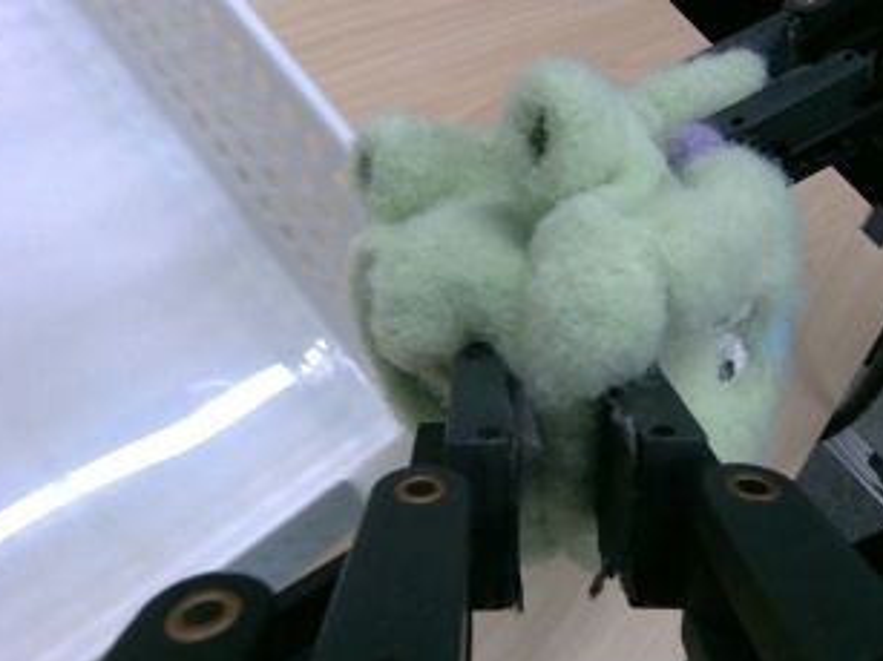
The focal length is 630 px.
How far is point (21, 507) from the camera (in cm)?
18.6
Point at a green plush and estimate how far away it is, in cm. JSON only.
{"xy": [585, 237], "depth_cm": 8.6}
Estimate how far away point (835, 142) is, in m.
0.134
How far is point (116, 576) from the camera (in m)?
0.188
